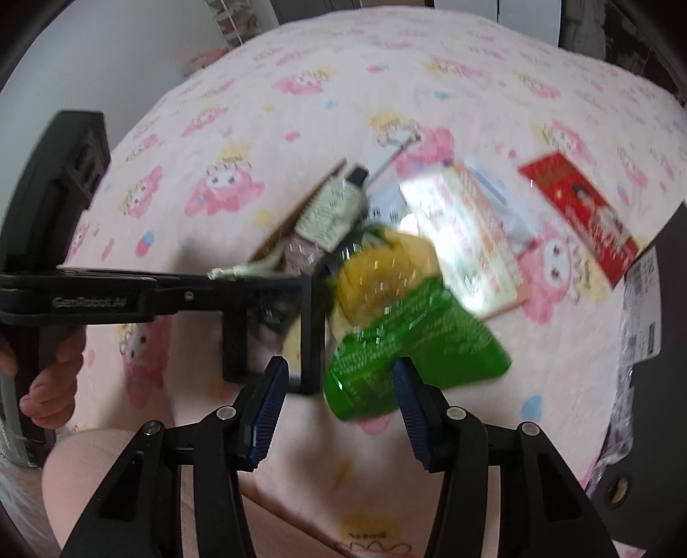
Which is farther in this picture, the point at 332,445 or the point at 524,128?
the point at 524,128

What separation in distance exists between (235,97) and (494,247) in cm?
44.0

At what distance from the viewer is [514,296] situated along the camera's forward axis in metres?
0.140

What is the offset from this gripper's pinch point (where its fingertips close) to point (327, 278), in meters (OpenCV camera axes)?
(-0.009, -0.046, 0.040)

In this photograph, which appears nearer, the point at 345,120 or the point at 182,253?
the point at 182,253

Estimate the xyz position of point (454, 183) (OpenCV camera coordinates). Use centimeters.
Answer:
(8.1, -7.8, 16.3)

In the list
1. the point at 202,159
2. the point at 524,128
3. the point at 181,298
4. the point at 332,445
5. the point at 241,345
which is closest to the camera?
the point at 181,298

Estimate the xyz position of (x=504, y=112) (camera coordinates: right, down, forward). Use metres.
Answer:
(0.195, -0.214, 0.212)

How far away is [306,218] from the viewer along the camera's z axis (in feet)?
0.570

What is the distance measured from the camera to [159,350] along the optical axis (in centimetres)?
17.8

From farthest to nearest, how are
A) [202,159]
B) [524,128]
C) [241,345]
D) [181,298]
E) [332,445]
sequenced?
[202,159] > [524,128] > [241,345] > [332,445] > [181,298]

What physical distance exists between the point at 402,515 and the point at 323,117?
364mm

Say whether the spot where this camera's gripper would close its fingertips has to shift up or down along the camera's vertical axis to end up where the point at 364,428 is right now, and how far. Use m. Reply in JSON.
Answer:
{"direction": "down", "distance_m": 0.043}

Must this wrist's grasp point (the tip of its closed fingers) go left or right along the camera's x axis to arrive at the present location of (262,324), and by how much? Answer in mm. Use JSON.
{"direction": "left", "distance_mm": 53}

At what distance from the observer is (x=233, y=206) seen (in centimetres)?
21.8

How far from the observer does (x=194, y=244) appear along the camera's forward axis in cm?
20.8

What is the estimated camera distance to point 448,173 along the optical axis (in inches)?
6.52

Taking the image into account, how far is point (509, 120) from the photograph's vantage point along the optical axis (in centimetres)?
20.7

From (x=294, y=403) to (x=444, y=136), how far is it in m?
0.266

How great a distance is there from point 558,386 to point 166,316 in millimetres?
295

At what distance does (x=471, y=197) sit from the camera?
0.158m

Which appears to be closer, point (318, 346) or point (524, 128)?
point (318, 346)

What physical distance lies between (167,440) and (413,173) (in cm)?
24.0

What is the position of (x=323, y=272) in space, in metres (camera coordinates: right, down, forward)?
(-0.011, -0.014, 0.172)

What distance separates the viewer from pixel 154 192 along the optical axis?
0.257m

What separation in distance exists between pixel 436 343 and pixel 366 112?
25.8 cm

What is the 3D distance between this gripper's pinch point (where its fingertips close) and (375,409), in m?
0.032
